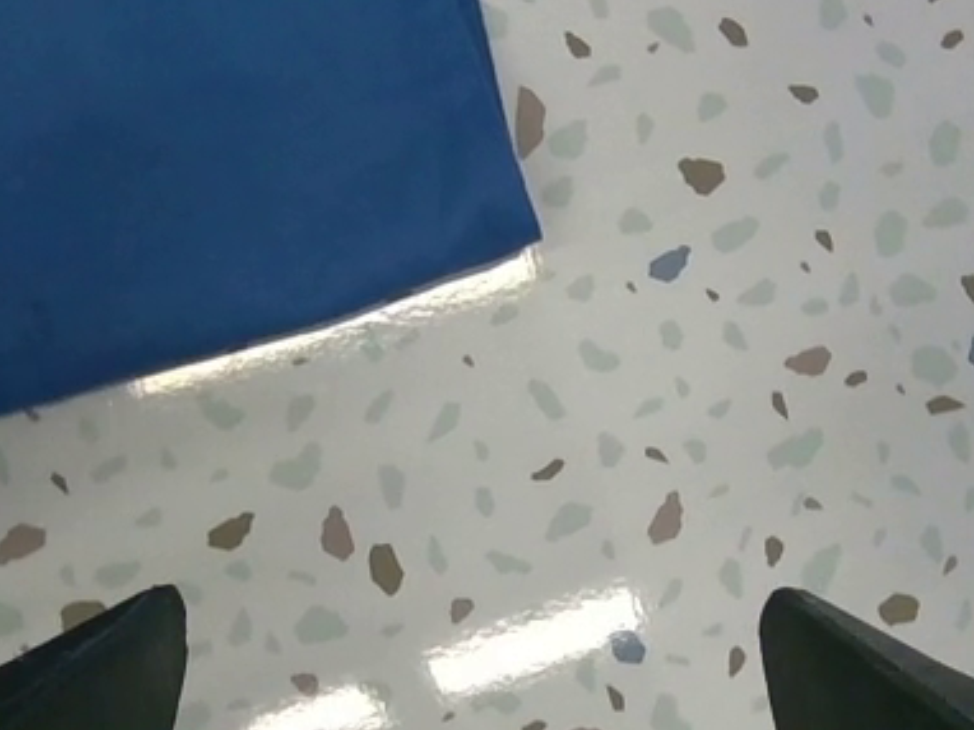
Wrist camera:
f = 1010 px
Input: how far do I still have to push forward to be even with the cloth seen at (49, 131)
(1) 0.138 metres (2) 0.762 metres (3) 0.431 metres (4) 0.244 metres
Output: (4) 0.244 metres
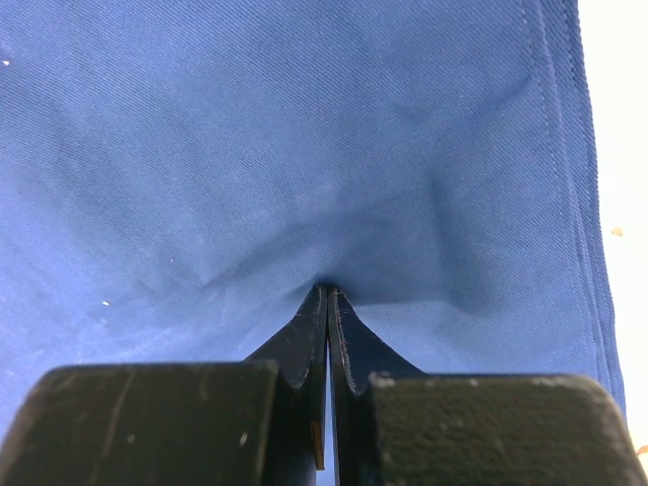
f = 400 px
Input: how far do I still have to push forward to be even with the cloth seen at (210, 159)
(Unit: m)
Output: 0.009 metres.
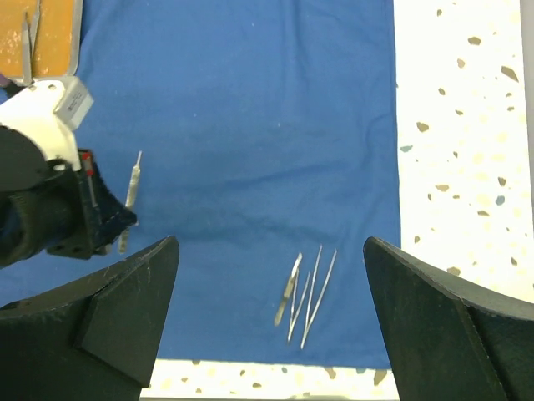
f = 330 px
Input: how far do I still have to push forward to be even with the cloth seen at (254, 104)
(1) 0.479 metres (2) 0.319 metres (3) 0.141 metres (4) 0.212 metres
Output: (2) 0.319 metres
